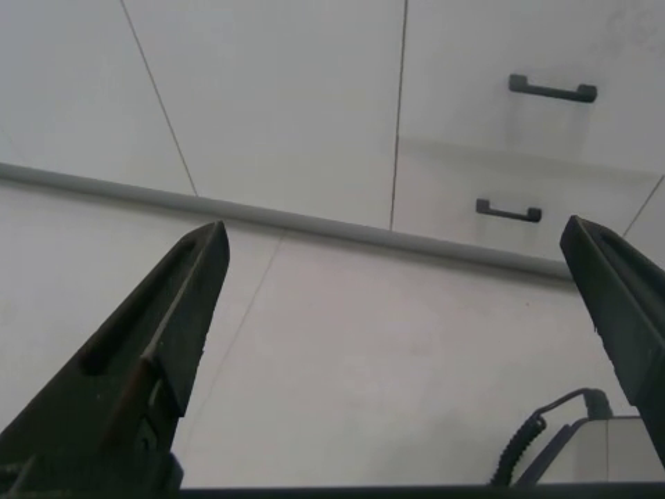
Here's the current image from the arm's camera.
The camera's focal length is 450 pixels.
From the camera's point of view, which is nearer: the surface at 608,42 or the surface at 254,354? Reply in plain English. Of the surface at 608,42 and the surface at 254,354, nearest the camera position is the surface at 608,42.
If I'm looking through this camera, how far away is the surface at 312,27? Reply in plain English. From the lens, the surface at 312,27 is about 576 mm away.
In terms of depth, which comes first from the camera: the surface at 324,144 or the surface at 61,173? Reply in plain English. Between the surface at 324,144 and the surface at 61,173, the one more in the foreground is the surface at 324,144.
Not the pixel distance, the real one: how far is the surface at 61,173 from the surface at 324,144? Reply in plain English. A straight line from the surface at 61,173 to the surface at 324,144 would be 634 mm long.
